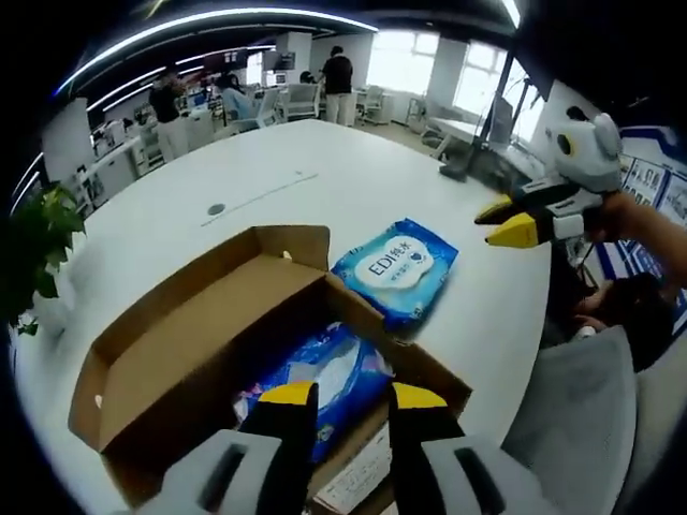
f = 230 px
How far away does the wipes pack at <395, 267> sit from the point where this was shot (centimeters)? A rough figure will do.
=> Somewhere near 27 cm.
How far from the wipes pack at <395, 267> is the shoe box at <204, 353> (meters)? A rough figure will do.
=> Best guess: 0.22 m.
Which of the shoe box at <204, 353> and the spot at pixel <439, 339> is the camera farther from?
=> My answer is the spot at pixel <439, 339>.
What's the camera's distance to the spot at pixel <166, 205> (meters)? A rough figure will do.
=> Roughly 0.38 m from the viewpoint.
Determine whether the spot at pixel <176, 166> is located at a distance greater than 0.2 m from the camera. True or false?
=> true
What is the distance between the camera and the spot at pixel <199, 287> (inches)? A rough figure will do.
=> The depth is 9 in.
